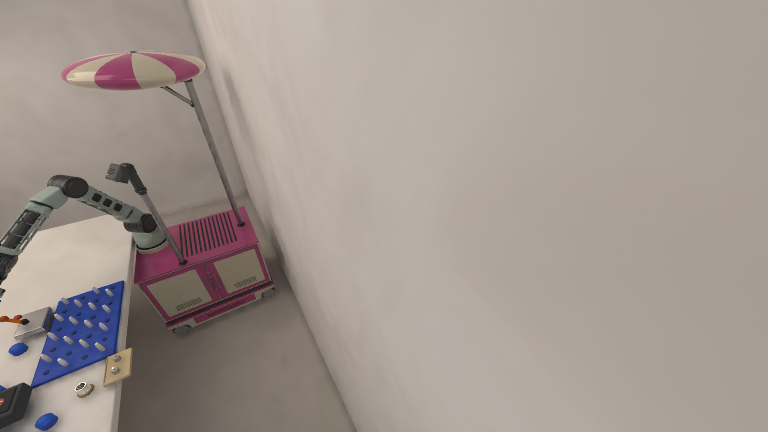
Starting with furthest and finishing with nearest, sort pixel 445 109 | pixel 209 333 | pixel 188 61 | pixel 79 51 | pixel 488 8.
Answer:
pixel 79 51 → pixel 209 333 → pixel 188 61 → pixel 445 109 → pixel 488 8

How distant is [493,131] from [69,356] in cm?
194.2

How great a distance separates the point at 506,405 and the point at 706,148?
1.044 feet

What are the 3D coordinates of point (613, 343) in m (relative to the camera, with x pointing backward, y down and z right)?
(-0.200, 0.089, 0.159)

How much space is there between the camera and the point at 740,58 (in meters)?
0.117

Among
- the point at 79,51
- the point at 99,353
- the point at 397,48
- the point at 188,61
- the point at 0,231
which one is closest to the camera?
the point at 397,48

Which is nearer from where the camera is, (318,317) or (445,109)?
(445,109)

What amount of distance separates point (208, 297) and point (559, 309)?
2.397 metres

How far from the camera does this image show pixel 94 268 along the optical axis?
67.47 inches

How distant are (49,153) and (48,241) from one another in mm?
1250

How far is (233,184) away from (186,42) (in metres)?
1.514

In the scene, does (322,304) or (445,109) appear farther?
(322,304)

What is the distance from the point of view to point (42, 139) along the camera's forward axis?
8.193 feet

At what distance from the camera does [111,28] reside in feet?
7.803

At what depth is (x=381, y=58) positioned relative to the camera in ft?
1.075

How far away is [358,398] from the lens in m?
1.250

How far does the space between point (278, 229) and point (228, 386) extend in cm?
106.4

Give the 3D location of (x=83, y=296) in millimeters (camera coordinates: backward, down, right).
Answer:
(-1526, 427, -1594)

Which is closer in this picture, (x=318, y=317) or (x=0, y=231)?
(x=318, y=317)

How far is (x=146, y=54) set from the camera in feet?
4.621

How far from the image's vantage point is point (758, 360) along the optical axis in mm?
140

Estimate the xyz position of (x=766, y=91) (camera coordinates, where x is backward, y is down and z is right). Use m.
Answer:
(-0.114, -0.049, 0.152)

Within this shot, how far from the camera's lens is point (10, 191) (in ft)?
8.393
